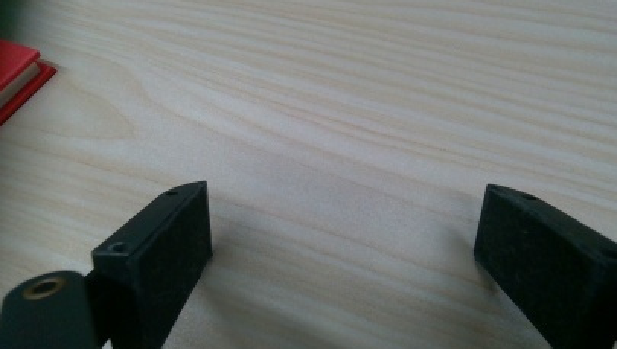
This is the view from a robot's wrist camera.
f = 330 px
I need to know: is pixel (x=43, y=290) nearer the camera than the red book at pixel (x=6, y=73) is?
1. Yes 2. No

1

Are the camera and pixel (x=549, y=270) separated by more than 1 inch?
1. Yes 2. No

1

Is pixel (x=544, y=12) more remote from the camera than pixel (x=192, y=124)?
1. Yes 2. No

1

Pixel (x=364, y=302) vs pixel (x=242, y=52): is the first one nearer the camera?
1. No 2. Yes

2

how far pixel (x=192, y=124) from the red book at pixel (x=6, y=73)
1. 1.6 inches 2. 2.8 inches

2

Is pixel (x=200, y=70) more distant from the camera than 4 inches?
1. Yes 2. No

1

